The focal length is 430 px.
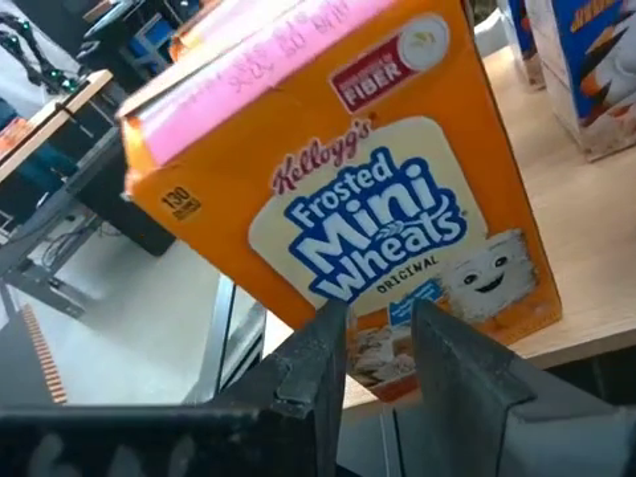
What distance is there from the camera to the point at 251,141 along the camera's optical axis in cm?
7.9

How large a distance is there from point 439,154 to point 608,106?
0.110m

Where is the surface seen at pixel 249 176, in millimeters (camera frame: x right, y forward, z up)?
(-13, 83, 12)

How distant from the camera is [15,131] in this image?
2.441 metres

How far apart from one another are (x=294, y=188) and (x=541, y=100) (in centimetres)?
18.1

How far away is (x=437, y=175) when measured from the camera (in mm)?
92

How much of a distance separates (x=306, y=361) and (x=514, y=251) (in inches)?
2.73

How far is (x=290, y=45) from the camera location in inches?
2.81

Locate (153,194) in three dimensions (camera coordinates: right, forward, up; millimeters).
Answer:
(-31, 82, 8)

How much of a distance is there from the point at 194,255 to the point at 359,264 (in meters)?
2.292

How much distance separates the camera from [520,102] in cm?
21.8

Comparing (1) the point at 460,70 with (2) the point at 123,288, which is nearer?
(1) the point at 460,70

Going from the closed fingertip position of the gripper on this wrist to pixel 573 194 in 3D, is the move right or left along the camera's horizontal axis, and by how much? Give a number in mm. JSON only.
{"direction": "right", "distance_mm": 86}

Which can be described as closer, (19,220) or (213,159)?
(213,159)

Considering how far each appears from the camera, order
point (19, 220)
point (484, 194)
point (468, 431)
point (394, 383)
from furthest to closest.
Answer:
point (19, 220) > point (394, 383) > point (484, 194) > point (468, 431)

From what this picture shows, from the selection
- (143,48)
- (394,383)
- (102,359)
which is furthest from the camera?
(143,48)

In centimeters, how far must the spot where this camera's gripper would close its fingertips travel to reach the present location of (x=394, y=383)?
4.1

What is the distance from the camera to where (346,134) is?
0.082 m

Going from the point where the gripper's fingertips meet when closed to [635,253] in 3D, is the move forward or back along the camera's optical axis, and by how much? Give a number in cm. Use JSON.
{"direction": "forward", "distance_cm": 3.0}

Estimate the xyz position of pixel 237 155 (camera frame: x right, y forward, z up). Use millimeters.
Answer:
(-15, 80, 15)

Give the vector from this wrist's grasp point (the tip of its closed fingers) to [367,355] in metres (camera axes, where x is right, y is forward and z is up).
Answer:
(-0.001, 0.017, -0.014)

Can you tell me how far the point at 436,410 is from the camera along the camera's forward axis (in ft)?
0.279

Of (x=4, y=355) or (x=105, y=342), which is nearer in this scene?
(x=105, y=342)

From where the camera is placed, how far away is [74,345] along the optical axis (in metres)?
2.354

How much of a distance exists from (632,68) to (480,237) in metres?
0.099

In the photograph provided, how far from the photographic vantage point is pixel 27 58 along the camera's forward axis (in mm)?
2792

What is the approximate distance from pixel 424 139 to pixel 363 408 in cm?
11.3
